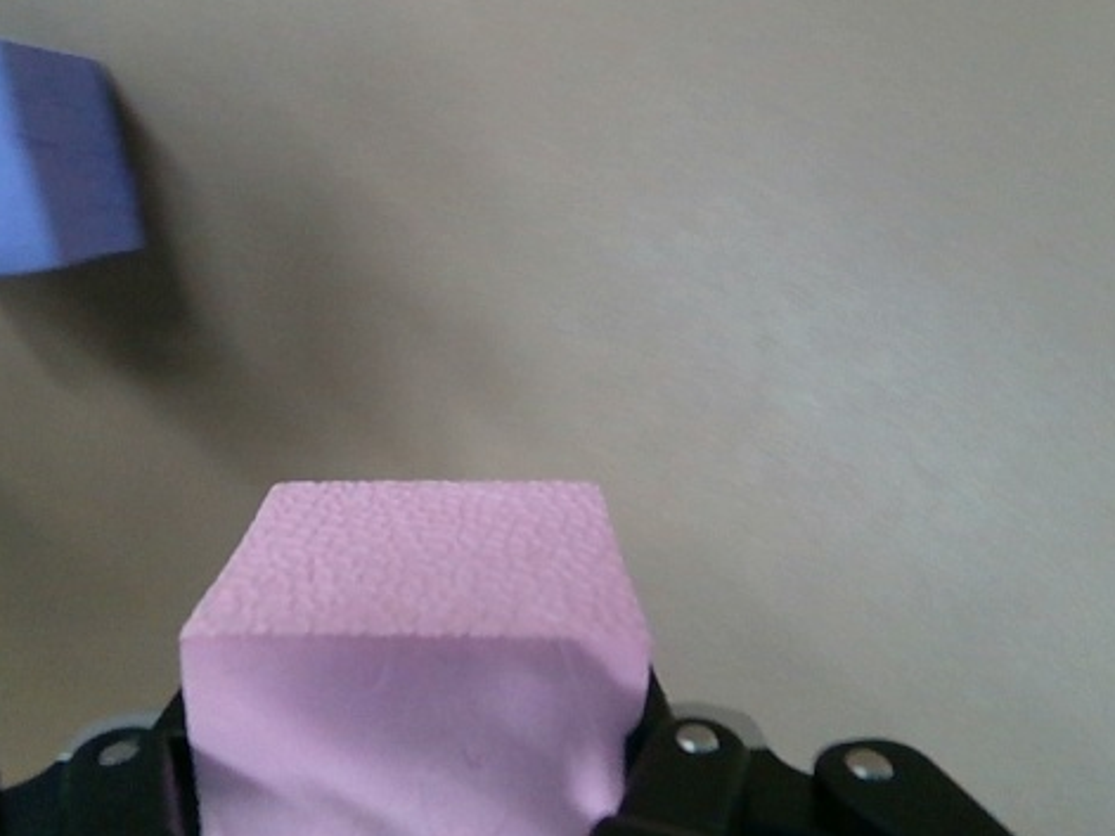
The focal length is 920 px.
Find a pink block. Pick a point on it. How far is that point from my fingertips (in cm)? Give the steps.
Where the fingertips would meet: at (430, 647), depth: about 16.4 cm
Pink block: at (415, 659), depth: about 11.4 cm
Ahead = object depth - fingertip depth = 11.4 - 16.4 = -5.0 cm
Right of the fingertips: about 0.1 cm
Down from the fingertips: about -1.7 cm
Straight-line distance = sqrt(ahead^2 + right^2 + down^2) = sqrt((-5.0)^2 + 0.1^2 + (-1.7)^2) = 5.3 cm
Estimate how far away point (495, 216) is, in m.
0.295
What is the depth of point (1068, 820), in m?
0.318
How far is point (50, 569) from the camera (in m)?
0.316
